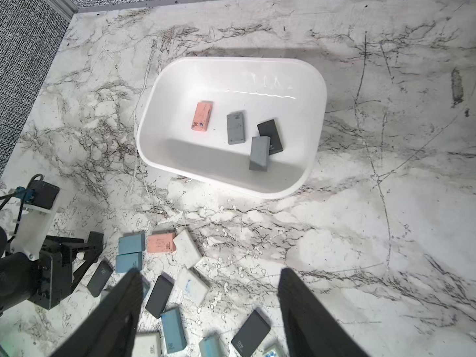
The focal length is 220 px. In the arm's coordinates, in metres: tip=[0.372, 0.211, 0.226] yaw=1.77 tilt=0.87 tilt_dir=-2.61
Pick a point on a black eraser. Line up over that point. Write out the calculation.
Black eraser: pixel (248, 338)
Where the gripper would land: (271, 258)
Gap right in the picture ≈ -0.032 m
Gap up in the picture ≈ -0.082 m
Picture right, in the arm's axes = (cos(yaw), sin(yaw)) = (cos(1.77), sin(1.77)) = (-0.198, 0.980)
Picture up, in the arm's axes = (-sin(yaw), cos(yaw)) = (-0.980, -0.198)
Move = gap right × picture right + gap up × picture up = -0.032 × (-0.198, 0.980) + (-0.082) × (-0.980, -0.198) = (0.087, -0.015) m
Target = tip + move = (0.372, 0.211) + (0.087, -0.015) = (0.459, 0.196) m
Length of the move = √(0.087² + (-0.015)²) = 0.088 m
Lined up already (within 0.02 m)? 0.088 ≥ 0.02, so no
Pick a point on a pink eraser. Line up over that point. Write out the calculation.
Pink eraser: pixel (203, 111)
Where the gripper would land: (271, 258)
Gap right in the picture ≈ -0.092 m
Gap up in the picture ≈ 0.210 m
Picture right, in the arm's axes = (cos(yaw), sin(yaw)) = (cos(1.77), sin(1.77)) = (-0.198, 0.980)
Picture up, in the arm's axes = (-sin(yaw), cos(yaw)) = (-0.980, -0.198)
Move = gap right × picture right + gap up × picture up = -0.092 × (-0.198, 0.980) + 0.210 × (-0.980, -0.198) = (-0.188, -0.132) m
Target = tip + move = (0.372, 0.211) + (-0.188, -0.132) = (0.184, 0.079) m
Length of the move = √((-0.188)² + (-0.132)²) = 0.230 m
Lined up already (within 0.02 m)? 0.230 ≥ 0.02, so no
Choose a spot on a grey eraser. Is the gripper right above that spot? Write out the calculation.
Grey eraser: pixel (259, 149)
Where the gripper would land: (271, 258)
Gap right in the picture ≈ -0.003 m
Gap up in the picture ≈ 0.131 m
Picture right, in the arm's axes = (cos(yaw), sin(yaw)) = (cos(1.77), sin(1.77)) = (-0.198, 0.980)
Picture up, in the arm's axes = (-sin(yaw), cos(yaw)) = (-0.980, -0.198)
Move = gap right × picture right + gap up × picture up = -0.003 × (-0.198, 0.980) + 0.131 × (-0.980, -0.198) = (-0.128, -0.029) m
Target = tip + move = (0.372, 0.211) + (-0.128, -0.029) = (0.244, 0.182) m
Length of the move = √((-0.128)² + (-0.029)²) = 0.131 m
Lined up (within 0.02 m)? 0.131 ≥ 0.02, so no
